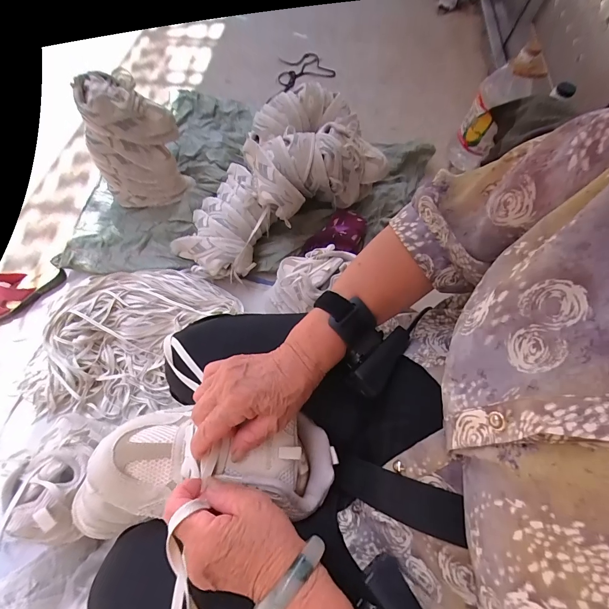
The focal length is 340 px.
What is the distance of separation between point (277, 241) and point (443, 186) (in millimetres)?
699

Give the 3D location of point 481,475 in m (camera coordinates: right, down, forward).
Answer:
(0.104, 0.100, 0.197)

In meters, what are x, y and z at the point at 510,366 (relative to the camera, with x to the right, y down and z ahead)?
(0.121, 0.036, 0.197)

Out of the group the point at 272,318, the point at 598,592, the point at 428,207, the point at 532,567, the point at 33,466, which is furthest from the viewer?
the point at 33,466

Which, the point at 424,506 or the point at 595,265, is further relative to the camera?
the point at 424,506

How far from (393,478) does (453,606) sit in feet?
0.27

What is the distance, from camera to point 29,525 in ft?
1.46

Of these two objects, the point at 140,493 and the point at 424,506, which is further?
the point at 140,493

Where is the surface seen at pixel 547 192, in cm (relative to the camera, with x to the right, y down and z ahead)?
(16.3, -7.5, 22.4)

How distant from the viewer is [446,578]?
0.23 meters

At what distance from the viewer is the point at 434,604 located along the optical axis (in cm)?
23.3

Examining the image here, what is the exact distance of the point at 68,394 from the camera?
73.5 centimetres

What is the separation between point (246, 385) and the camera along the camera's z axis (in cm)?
28.3

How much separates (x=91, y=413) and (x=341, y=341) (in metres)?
0.70

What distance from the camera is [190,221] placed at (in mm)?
967

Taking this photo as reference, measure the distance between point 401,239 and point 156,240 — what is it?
2.673 ft

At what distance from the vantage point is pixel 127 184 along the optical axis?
3.153 feet

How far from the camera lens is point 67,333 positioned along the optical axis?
74.6cm

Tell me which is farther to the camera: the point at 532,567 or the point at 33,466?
the point at 33,466

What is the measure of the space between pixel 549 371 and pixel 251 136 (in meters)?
1.02

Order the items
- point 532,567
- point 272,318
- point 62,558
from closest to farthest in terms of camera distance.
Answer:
point 532,567 < point 272,318 < point 62,558

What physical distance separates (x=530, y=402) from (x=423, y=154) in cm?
117.7

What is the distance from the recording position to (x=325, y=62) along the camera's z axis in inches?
61.88
